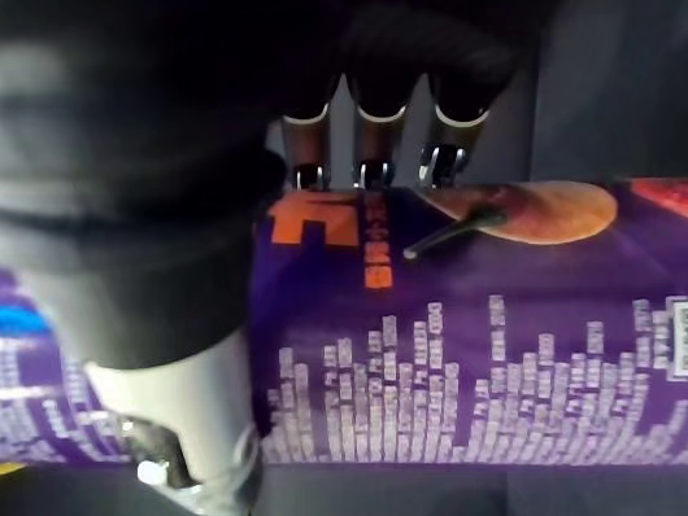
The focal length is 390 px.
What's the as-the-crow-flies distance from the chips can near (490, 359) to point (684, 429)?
Around 4.8 cm, point to point.

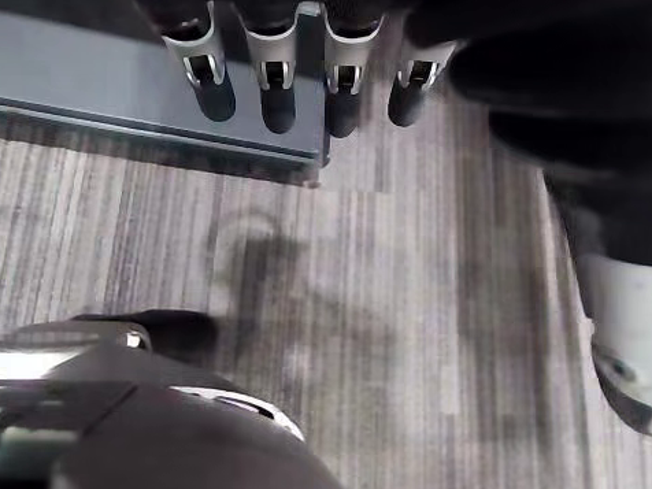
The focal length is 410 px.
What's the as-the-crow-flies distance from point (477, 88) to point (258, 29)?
Around 7.5 cm, point to point.

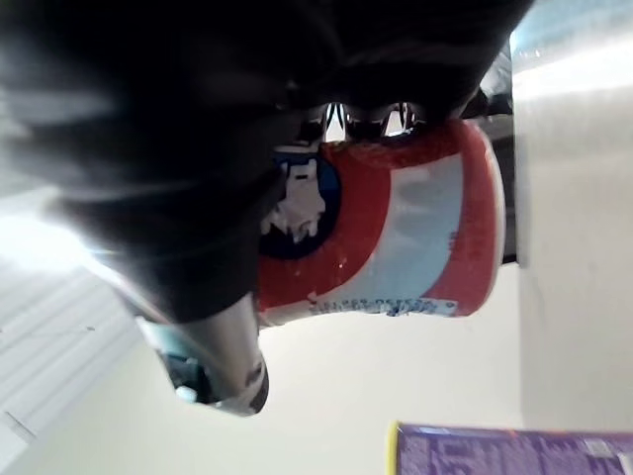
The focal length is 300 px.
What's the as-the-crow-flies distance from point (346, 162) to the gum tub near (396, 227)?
Around 2.5 cm, point to point.

